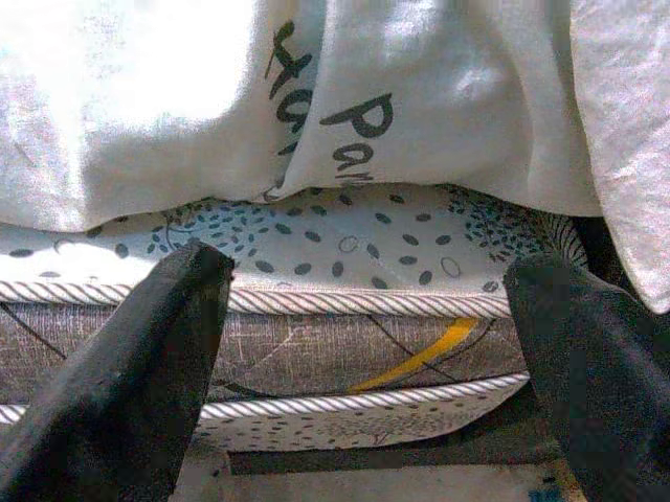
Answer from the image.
Input: I'm checking: the point at (522, 43) further than 50 mm from the camera?
Output: Yep
Input: I'm checking: the point at (560, 438) further than 44 mm from the camera?
Output: Yep
Input: I'm checking: the point at (473, 405) further than 500 mm from the camera?
Output: Nope
Input: I'm checking: the point at (108, 70) further than 300 mm from the camera?
Output: Nope
Input: I'm checking: the point at (116, 283) further than 300 mm from the camera?
Output: Nope
